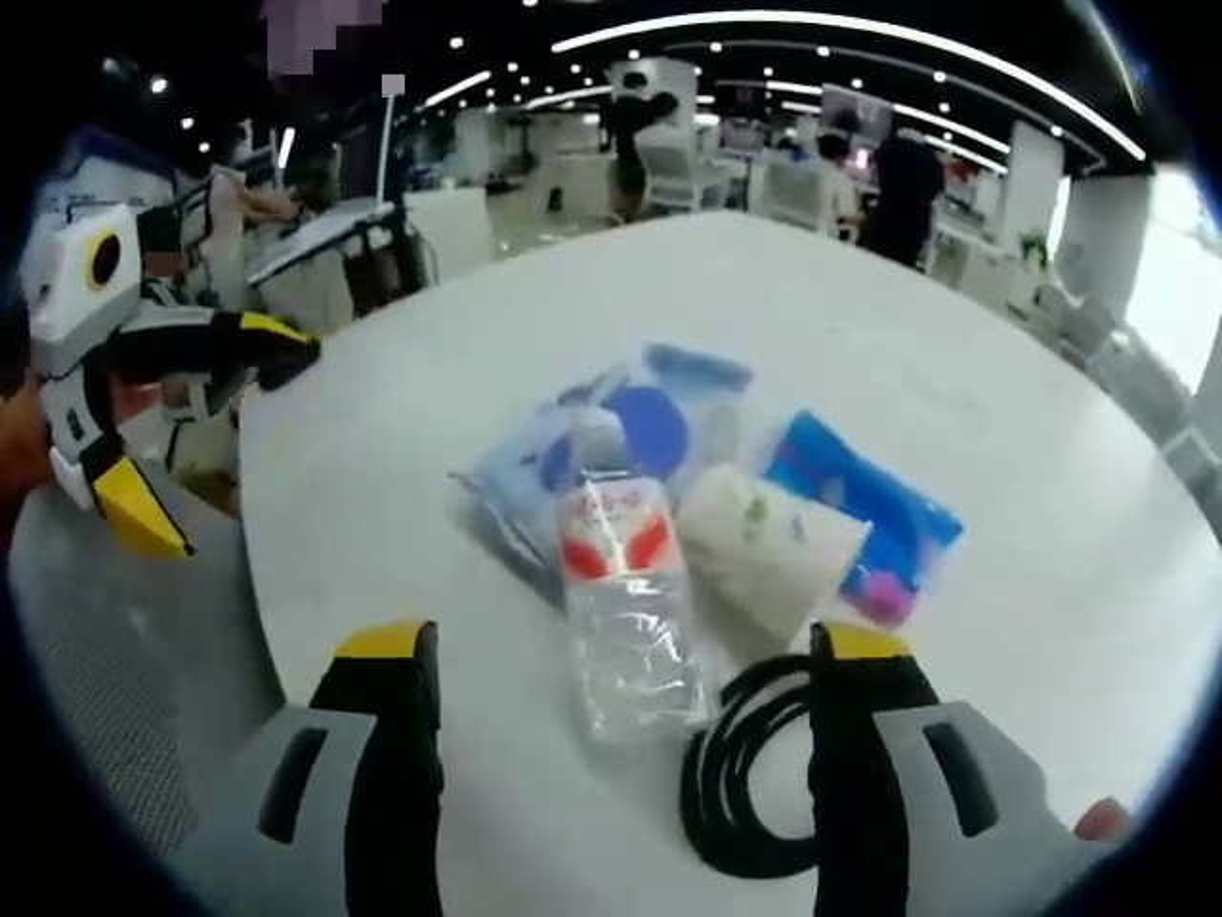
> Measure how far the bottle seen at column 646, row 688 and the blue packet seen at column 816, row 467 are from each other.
163 mm.
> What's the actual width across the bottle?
48 mm.
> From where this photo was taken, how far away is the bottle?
135 mm.
